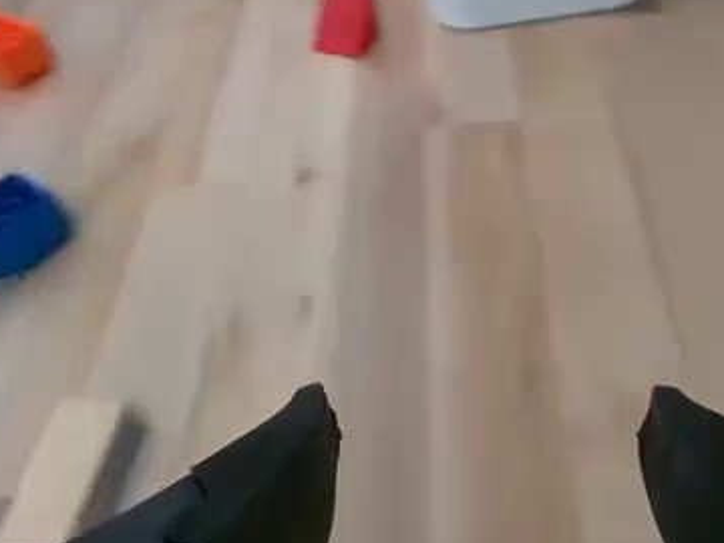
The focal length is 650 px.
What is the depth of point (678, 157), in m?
0.285
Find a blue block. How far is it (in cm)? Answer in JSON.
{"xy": [7, 232], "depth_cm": 26.4}
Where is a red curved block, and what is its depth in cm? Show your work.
Position in the image: (346, 23)
Endpoints: (323, 13), (375, 22)
Size in the image = √((375 − 323)² + (22 − 13)²) = 53 px
Real size ≈ 3.0 cm
Depth = focal length × real size ÷ size in the image = 650 × 3.0 ÷ 53 = 36.8 cm
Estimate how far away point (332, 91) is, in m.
0.337
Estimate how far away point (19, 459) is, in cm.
22.7
